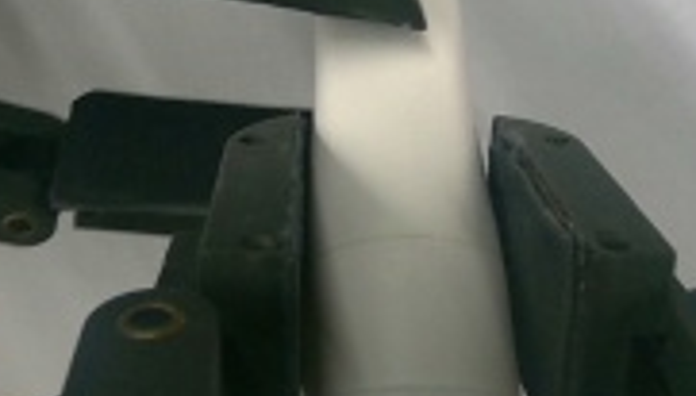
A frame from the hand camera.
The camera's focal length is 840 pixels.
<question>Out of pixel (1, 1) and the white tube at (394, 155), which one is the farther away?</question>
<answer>Pixel (1, 1) is the farther one.</answer>
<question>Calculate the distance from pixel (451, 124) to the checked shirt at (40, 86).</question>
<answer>No checked shirt in view, so I can't say.</answer>
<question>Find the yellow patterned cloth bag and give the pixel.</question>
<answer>I can't see the yellow patterned cloth bag here.</answer>
